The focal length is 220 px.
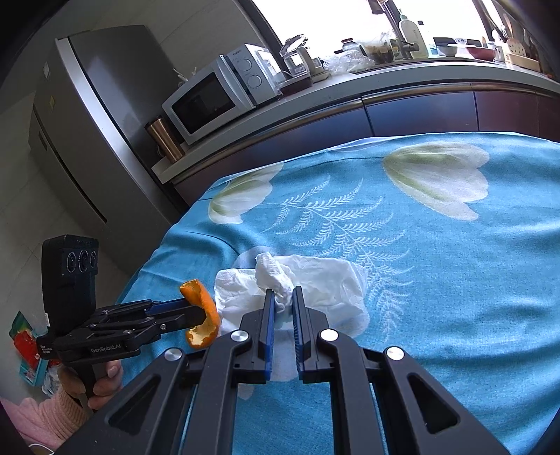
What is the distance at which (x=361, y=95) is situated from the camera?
1.340 ft

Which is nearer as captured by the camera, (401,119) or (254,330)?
(254,330)

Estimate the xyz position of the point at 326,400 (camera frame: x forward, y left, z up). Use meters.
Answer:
(0.100, -0.026, -0.093)

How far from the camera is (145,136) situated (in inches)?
26.34

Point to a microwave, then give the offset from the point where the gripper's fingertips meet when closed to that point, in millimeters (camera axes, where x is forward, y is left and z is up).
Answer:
(209,102), offset (521, 269, 565)

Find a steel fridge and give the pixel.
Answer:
[98,116]

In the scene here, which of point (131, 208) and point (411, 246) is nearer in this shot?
point (411, 246)

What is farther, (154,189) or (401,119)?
(154,189)

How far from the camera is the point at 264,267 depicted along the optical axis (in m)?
0.13

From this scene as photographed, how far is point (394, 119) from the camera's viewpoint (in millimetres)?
420

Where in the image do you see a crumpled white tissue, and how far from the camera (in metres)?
[275,275], 0.123 metres

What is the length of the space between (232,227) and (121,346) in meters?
0.20

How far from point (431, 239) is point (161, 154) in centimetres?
92.5

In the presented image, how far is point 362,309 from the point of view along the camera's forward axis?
5.02 inches

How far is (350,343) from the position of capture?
0.07 metres

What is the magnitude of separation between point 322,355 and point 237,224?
227 millimetres

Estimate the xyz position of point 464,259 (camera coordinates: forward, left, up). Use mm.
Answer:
(111, -130, -12)

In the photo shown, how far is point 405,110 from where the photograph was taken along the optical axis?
1.288 ft

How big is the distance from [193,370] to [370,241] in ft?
0.51

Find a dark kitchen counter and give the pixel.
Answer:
(402, 116)

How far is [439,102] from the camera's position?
33.9 centimetres

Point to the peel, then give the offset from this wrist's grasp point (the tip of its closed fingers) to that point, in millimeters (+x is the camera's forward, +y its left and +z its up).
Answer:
(212, 318), offset (44, 61, -30)
